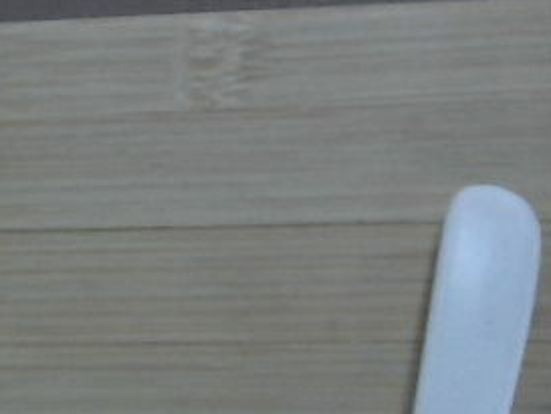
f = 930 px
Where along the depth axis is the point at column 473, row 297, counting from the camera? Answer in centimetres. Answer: 16.5 centimetres.
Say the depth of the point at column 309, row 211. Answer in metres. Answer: Estimated at 0.180 metres.
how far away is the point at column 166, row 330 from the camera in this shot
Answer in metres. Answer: It's roughly 0.182 metres from the lens.
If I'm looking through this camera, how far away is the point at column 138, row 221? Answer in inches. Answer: The depth is 7.1 inches.
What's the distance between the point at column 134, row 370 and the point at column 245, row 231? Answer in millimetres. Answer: 35 millimetres or so.
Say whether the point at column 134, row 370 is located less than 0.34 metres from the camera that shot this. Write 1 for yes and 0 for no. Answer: 1
